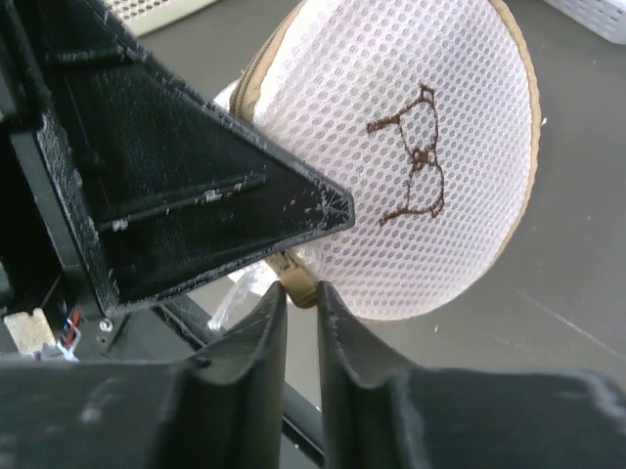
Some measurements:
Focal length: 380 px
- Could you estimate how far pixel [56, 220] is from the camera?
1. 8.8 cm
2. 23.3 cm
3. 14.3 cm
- 1
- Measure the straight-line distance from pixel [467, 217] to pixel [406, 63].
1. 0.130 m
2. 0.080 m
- 2
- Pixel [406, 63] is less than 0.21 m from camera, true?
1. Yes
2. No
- 1
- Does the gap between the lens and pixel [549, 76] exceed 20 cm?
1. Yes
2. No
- 1
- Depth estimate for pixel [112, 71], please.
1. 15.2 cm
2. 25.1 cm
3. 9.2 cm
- 3
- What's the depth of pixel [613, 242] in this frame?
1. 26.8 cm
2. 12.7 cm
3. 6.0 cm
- 1
